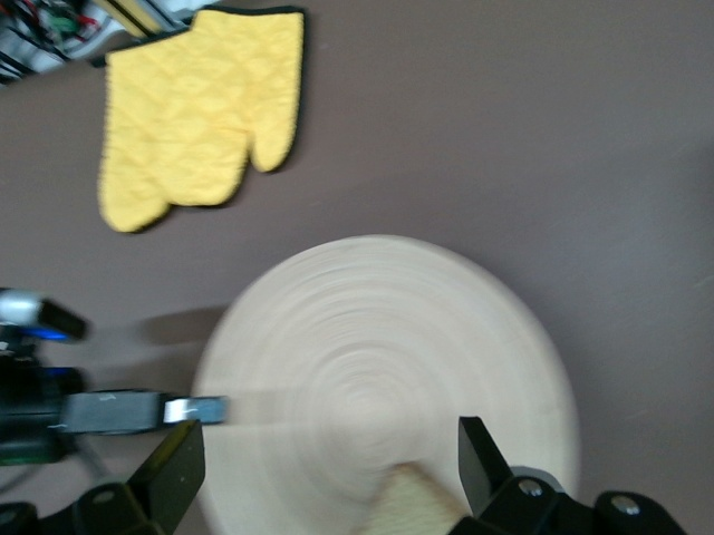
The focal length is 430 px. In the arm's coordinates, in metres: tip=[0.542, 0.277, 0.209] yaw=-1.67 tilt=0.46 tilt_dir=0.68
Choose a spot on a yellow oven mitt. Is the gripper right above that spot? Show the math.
Yellow oven mitt: at (202, 99)
Spot straight below the gripper: (426, 389)
Offset right in the picture ≈ -0.224 m
Offset up in the picture ≈ 0.302 m
Picture right, in the arm's axes = (cos(yaw), sin(yaw)) = (cos(-1.67), sin(-1.67)) = (-0.099, -0.995)
Picture up, in the arm's axes = (-sin(yaw), cos(yaw)) = (0.995, -0.099)
Move = offset right * picture right + offset up * picture up = -0.224 * (-0.099, -0.995) + 0.302 * (0.995, -0.099) = (0.323, 0.193) m
Target = tip + move = (0.542, 0.277) + (0.323, 0.193) = (0.865, 0.470) m
Length of the move = sqrt(0.323^2 + 0.193^2) = 0.376 m
Lined up (within 0.02 m)? 0.376 >= 0.02, so no
